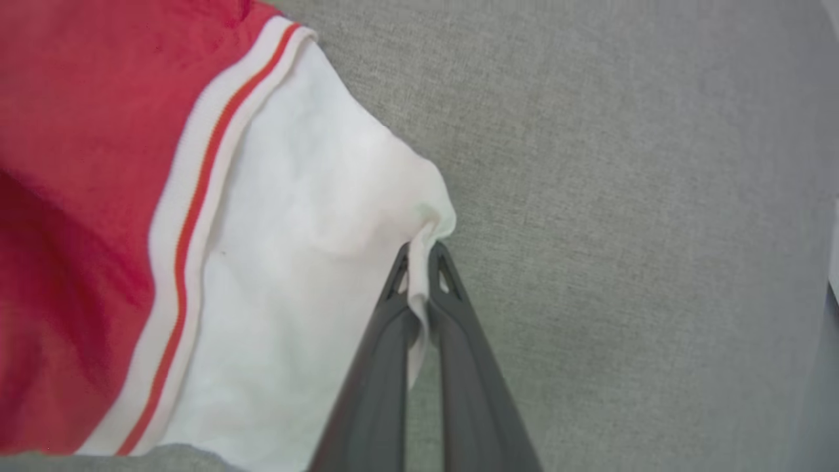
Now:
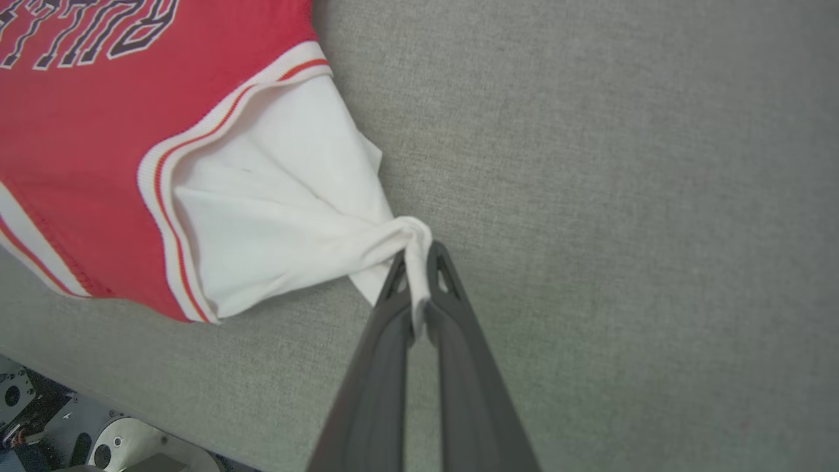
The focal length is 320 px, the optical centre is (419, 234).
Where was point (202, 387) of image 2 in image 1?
out of view
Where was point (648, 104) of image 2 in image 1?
[607, 374]
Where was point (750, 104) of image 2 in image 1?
[692, 371]
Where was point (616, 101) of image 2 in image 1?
[579, 369]
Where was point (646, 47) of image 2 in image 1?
[620, 310]
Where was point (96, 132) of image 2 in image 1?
out of view
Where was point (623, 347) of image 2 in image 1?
out of view
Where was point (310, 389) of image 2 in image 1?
out of view
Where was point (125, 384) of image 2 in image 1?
out of view
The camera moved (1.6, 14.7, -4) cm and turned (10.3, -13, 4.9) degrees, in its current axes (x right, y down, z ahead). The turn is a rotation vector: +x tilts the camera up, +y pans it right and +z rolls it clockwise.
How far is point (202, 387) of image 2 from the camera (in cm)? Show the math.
Match in image 1: out of view, so can't triangulate
Depth: about 15.9 cm
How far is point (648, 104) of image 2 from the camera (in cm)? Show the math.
Match in image 1: (607, 374)
Lens distortion: small
Corrected for the turn = (607, 374) rotated by (-10.3, 13, -4.9) degrees = (773, 462)
Parallax in y = 462 - 104 = 358 px
Pixels from centre = 462 - 234 = 228 px
Depth = (focal length * move down - pixels from centre * move ahead) / parallax = (320 * 14.7 - 228 * (-4)) / 358 = (4704 - (-912)) / 358 = 5616 / 358 = 15.7 cm
